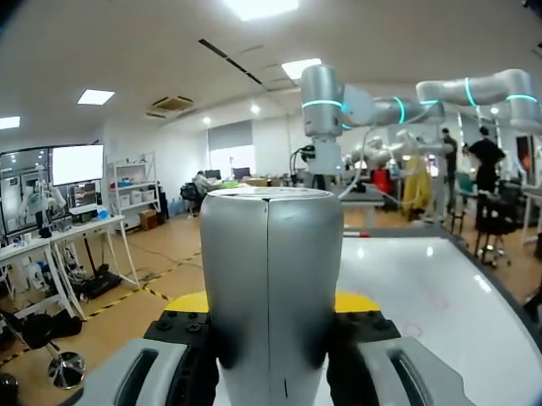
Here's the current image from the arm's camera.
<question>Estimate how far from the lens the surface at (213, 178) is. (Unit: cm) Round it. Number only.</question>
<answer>556</answer>
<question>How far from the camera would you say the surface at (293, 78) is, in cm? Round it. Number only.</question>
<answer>319</answer>
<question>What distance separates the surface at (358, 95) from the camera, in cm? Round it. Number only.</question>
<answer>46</answer>
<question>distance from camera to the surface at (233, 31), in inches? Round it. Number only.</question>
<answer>67</answer>
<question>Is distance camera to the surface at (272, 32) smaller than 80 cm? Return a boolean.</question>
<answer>False</answer>
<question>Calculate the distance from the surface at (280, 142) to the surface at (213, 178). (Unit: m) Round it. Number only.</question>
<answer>2.07</answer>
